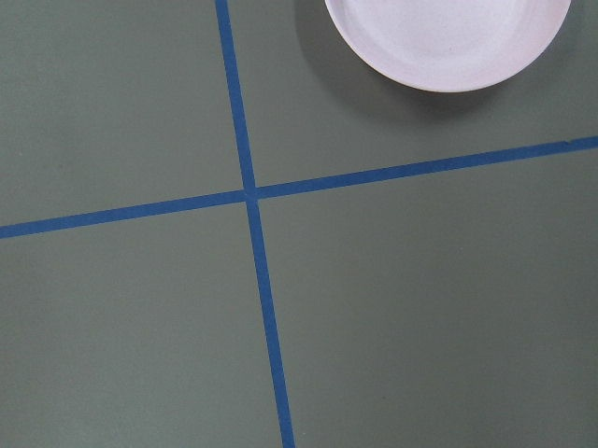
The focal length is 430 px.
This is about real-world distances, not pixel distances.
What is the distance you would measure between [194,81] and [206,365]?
233 millimetres

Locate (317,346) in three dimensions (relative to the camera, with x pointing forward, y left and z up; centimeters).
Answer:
(35.8, -1.5, -10.0)

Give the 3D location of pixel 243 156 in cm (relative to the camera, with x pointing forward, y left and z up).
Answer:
(35.5, 4.5, 5.7)

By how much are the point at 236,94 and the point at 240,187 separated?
0.08 m

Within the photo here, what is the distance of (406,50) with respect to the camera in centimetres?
35.1

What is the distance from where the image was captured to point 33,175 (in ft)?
1.16

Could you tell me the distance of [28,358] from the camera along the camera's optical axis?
355mm

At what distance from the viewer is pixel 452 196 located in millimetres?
357

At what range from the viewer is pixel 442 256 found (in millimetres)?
358

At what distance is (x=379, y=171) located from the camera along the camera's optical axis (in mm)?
356

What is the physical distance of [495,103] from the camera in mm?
358

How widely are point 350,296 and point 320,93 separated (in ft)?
0.55

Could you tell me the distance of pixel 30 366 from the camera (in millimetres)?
355

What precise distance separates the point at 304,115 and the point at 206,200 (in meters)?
0.11

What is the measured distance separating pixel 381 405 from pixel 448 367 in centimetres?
6.3

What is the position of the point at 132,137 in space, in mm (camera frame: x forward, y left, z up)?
(354, 136, 72)

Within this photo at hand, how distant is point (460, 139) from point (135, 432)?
0.36 m

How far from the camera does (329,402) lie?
358 mm
